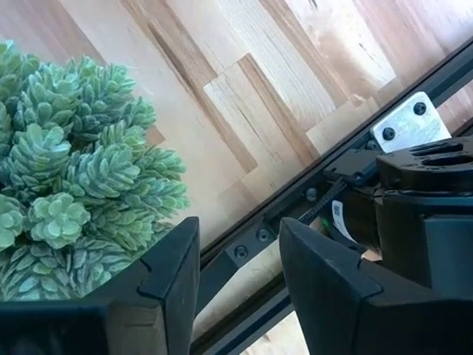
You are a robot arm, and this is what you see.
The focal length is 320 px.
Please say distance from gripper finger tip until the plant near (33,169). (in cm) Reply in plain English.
The separation between the fingertips and the plant near (33,169) measures 7.8 centimeters.
